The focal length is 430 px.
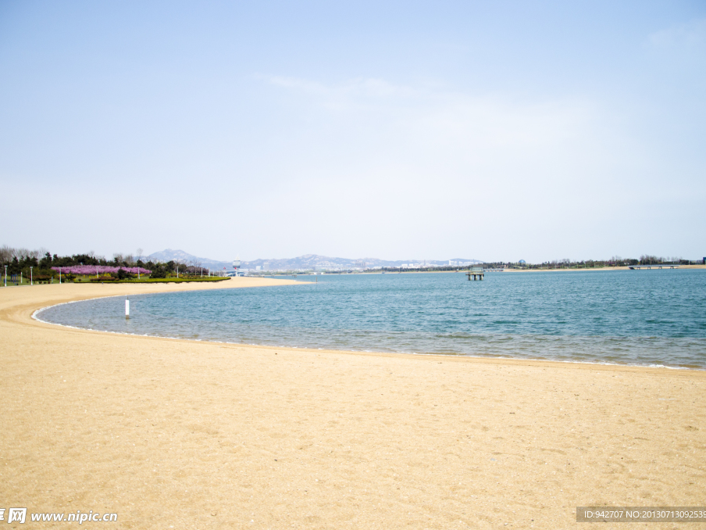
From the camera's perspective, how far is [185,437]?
581 cm

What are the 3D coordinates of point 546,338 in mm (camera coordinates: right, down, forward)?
(8264, 3180, 18231)

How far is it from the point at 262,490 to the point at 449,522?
1882 millimetres

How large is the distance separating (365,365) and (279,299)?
129ft

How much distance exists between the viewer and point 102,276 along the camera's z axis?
76.5 metres

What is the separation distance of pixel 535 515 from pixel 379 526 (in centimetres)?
148

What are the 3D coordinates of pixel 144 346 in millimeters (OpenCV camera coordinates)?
(-6807, 2686, 13913)

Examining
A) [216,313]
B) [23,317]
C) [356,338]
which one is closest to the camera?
[356,338]

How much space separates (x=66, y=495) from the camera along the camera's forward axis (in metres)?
4.15

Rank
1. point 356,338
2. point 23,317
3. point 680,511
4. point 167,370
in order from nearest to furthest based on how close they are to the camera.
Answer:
point 680,511, point 167,370, point 356,338, point 23,317

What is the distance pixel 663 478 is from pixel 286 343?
1439 centimetres

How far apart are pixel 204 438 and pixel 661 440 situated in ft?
20.5

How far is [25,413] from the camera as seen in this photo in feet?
21.6

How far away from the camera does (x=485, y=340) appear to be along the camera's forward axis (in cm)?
1798

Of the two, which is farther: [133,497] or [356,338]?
[356,338]

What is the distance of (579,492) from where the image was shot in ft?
14.6

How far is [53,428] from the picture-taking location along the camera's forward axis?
5977 mm

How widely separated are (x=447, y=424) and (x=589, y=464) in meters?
1.99

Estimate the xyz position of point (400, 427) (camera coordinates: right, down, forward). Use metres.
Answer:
(0.71, 2.44, 6.37)

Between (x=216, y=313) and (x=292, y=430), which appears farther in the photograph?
(x=216, y=313)

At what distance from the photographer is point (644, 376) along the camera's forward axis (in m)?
10.3

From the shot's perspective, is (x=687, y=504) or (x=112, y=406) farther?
(x=112, y=406)

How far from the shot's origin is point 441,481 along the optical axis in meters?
4.64
